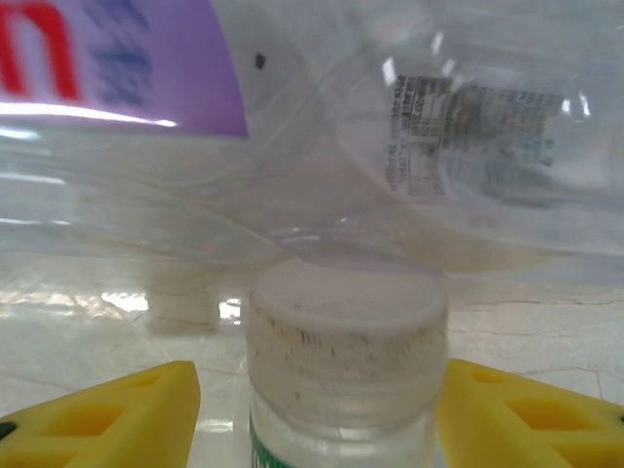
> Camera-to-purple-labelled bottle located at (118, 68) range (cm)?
approx. 8.0 cm
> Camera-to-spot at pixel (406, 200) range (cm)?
approx. 9.6 cm
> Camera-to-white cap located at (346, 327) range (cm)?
approx. 7.6 cm
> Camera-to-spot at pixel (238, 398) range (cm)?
approx. 11.5 cm
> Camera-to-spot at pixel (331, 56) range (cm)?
approx. 8.3 cm
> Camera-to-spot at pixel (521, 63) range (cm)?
approx. 8.7 cm
